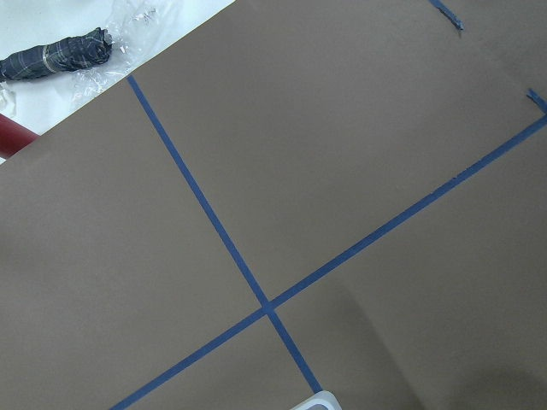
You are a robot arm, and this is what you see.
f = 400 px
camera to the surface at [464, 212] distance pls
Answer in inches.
about 17.7in
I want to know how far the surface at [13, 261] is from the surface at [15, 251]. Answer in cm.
about 1.4cm
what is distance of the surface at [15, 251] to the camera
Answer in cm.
about 55.2cm
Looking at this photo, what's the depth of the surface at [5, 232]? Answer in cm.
about 56.2cm
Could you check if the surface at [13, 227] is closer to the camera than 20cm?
nope
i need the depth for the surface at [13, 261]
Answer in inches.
about 21.6in
